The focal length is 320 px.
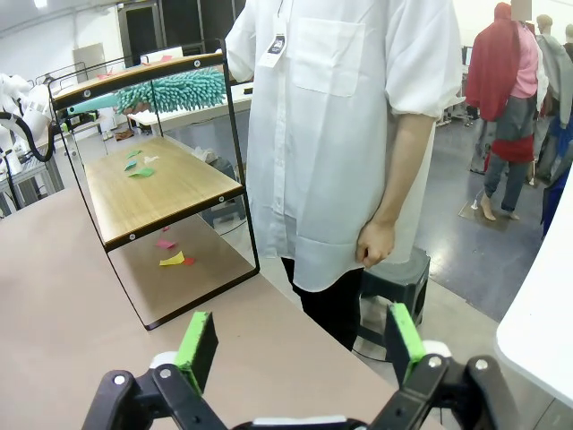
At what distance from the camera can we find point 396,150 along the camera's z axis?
0.50 metres

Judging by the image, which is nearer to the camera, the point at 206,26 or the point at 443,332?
the point at 443,332

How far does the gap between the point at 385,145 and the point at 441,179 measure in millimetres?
2289

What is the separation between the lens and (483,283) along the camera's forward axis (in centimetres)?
147.4

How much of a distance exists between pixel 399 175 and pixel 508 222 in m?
1.94

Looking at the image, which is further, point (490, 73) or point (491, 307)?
point (490, 73)

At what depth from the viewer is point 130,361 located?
38.6cm

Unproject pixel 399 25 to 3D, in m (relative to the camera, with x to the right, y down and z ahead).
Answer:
(0.168, -0.293, 0.397)

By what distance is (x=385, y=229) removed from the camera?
552 mm

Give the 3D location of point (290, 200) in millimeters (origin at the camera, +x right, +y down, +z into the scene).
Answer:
(7, -42, 615)

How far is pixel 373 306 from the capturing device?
136.1cm

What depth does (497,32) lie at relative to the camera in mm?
1392

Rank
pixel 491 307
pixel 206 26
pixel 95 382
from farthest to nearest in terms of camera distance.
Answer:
pixel 206 26, pixel 491 307, pixel 95 382

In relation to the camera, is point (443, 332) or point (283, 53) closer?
point (283, 53)

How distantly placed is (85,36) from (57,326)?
6273 mm

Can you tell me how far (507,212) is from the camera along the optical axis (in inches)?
78.49

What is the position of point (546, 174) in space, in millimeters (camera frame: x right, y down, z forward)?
(2432, -449, 2295)

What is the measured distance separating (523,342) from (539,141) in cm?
287.9

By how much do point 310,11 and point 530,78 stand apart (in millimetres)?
1834

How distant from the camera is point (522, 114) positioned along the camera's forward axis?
5.077 feet

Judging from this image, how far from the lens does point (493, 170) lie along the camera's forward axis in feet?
5.92

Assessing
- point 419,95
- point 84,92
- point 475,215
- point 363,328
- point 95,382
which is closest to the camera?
point 84,92

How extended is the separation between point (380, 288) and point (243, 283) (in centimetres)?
77.8
